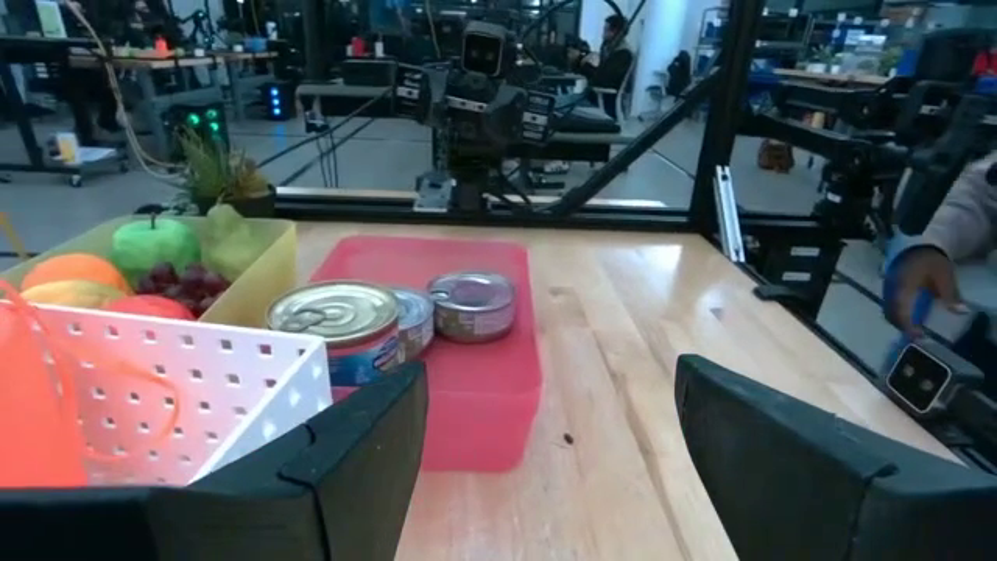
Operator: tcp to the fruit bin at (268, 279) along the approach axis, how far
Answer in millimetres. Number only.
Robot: 349
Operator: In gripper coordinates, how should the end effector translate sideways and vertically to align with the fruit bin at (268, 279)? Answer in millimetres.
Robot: left: 231 / down: 101
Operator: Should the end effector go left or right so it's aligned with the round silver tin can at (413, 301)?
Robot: left
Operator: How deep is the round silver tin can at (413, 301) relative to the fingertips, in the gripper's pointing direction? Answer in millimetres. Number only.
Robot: 324
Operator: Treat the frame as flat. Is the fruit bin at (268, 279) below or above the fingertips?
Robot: above
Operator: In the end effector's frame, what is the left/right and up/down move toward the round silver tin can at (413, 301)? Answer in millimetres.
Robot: left: 91 / down: 112
